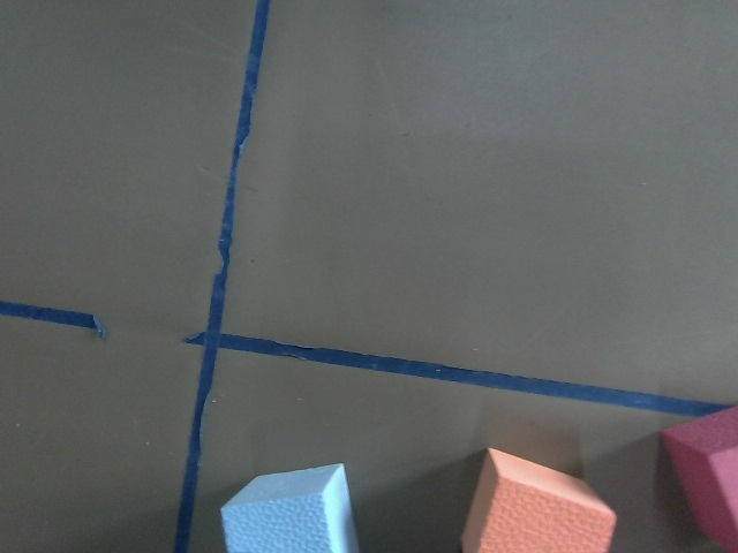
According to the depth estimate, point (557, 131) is 13.7 in from the camera.
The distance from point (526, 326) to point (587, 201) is 3.5 in.
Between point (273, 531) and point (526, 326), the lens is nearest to point (273, 531).
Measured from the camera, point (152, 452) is 14.4 in away.
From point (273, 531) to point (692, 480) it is 9.3 in.
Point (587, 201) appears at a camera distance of 13.5 in.
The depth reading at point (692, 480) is 11.8 in.
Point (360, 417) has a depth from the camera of 13.7 in.
